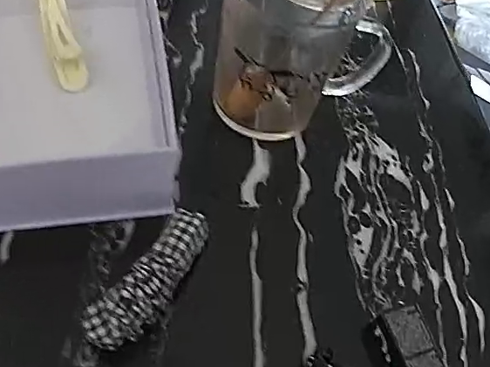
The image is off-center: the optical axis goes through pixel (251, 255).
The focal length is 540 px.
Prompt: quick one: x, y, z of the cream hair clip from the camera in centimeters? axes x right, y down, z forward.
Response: (-14.3, -16.8, 36.1)

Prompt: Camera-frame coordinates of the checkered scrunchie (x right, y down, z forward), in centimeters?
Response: (-5.2, 1.5, 26.8)

